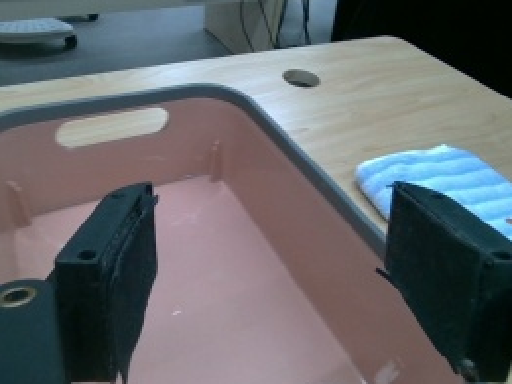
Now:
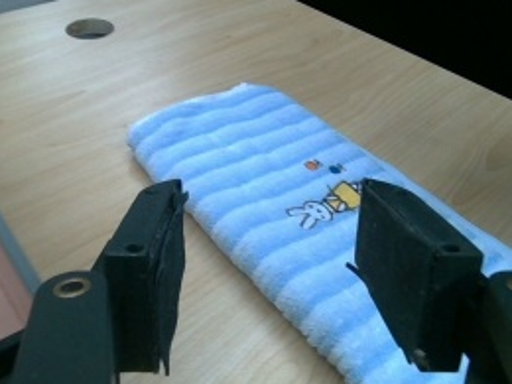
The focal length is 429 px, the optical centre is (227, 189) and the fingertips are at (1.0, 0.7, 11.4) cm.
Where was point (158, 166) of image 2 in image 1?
[386, 199]
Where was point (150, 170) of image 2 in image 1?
[377, 201]
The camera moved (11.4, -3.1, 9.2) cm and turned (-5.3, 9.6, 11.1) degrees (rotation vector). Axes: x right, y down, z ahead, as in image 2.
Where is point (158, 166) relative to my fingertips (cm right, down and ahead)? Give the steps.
Match in image 1: (386, 199)
Lens distortion: small
Without the rotation = (386, 199) rotated by (5.3, -9.6, -11.1) degrees = (305, 137)
Disparity in x = 305 − 158 = 147 px
Pixels from centre = 305 − 227 = 78 px
Depth = (focal length × move right − pixels from centre × move ahead) / disparity = (429 × 11.4 − 78 × 9.2) / 147 = (4890.6 − 717.6) / 147 = 4173 / 147 = 28.4 cm
Right of the camera = (x − centre x) × depth / focal length = (158 − 227) × 28.4 / 429 = -4.6 cm
Down from the camera = (y − centre y) × depth / focal length = (166 − 189) × 28.4 / 429 = -1.5 cm
From the fingertips = (right, down, depth) − fingertips = (-4.6, -1.5, 28.4) − (1.0, 0.7, 11.4) = (-5.6, -2.2, 17.0) cm
Is that point where the fingertips would close? no
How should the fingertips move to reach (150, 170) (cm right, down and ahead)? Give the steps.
Match in image 1: (377, 201)
Lens distortion: small
Without the rotation = (377, 201) rotated by (5.3, -9.6, -11.1) degrees = (297, 141)
Disparity in x = 297 − 150 = 147 px
Pixels from centre = 297 − 227 = 70 px
Depth = (focal length × move right − pixels from centre × move ahead) / disparity = (429 × 11.4 − 70 × 9.2) / 147 = (4890.6 − 644) / 147 = 4246.6 / 147 = 28.9 cm
Right of the camera = (x − centre x) × depth / focal length = (150 − 227) × 28.9 / 429 = -5.2 cm
Down from the camera = (y − centre y) × depth / focal length = (170 − 189) × 28.9 / 429 = -1.3 cm
From the fingertips = (right, down, depth) − fingertips = (-5.2, -1.3, 28.9) − (1.0, 0.7, 11.4) = (-6.2, -2.0, 17.5) cm
Is that point where the fingertips would close? no
